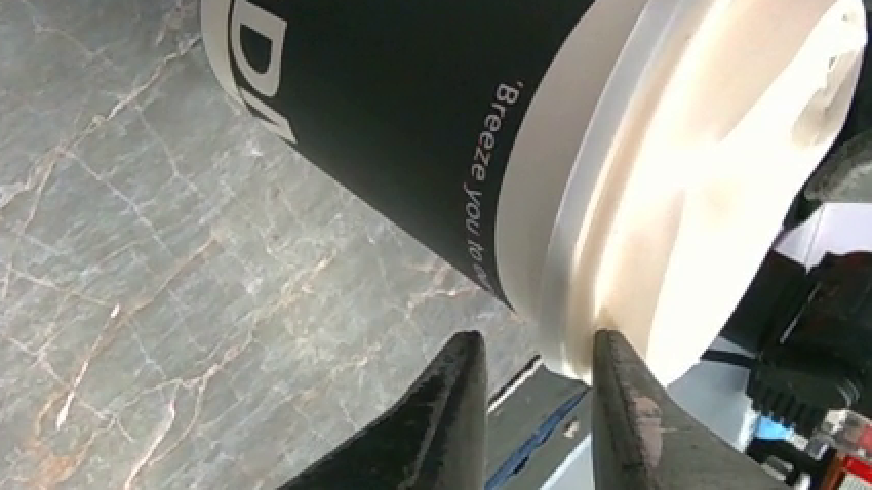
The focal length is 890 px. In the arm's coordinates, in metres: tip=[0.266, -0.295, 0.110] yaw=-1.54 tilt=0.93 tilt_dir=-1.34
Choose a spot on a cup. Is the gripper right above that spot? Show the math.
Cup: at (442, 85)
Spot straight below the gripper: (470, 305)
Error right in the picture ~ 0.012 m, after correcting for the viewing angle (in raw pixels, the point is left of the landing spot)
Error up in the picture ~ 0.034 m
Picture right, in the arm's axes = (cos(yaw), sin(yaw)) = (cos(-1.54), sin(-1.54)) = (0.031, -1.000)
Picture up, in the arm's axes = (-sin(yaw), cos(yaw)) = (1.000, 0.031)
Move = error right * picture right + error up * picture up = 0.012 * (0.031, -1.000) + 0.034 * (1.000, 0.031) = (0.034, -0.011) m
Goal = tip + move = (0.266, -0.295) + (0.034, -0.011) = (0.300, -0.306) m
Length of the move = sqrt(0.034**2 + (-0.011)**2) = 0.036 m
Lined up (within 0.02 m)? 0.036 >= 0.02, so no
